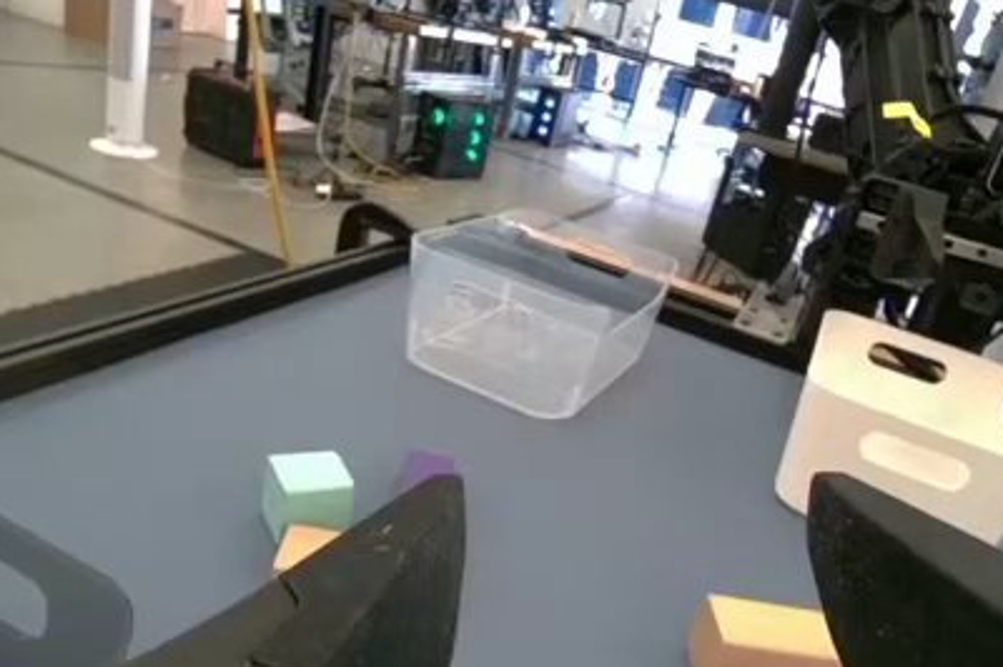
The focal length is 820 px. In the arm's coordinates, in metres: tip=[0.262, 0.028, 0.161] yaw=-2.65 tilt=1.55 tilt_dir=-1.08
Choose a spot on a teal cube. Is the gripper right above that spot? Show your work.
Teal cube: pixel (307, 477)
Going straight down, the gripper lands: below the picture
Gap right in the picture ≈ -0.089 m
Gap up in the picture ≈ 0.212 m
Picture right, in the arm's axes = (cos(yaw), sin(yaw)) = (cos(-2.65), sin(-2.65)) = (-0.882, -0.472)
Picture up, in the arm's axes = (-sin(yaw), cos(yaw)) = (0.472, -0.882)
Move = gap right * picture right + gap up * picture up = -0.089 * (-0.882, -0.472) + 0.212 * (0.472, -0.882) = (0.179, -0.145) m
New position = tip + move = (0.262, 0.028) + (0.179, -0.145) = (0.441, -0.117) m
Length of the move = sqrt(0.179^2 + (-0.145)^2) = 0.230 m
Lined up (within 0.02 m)? 0.230 >= 0.02, so no
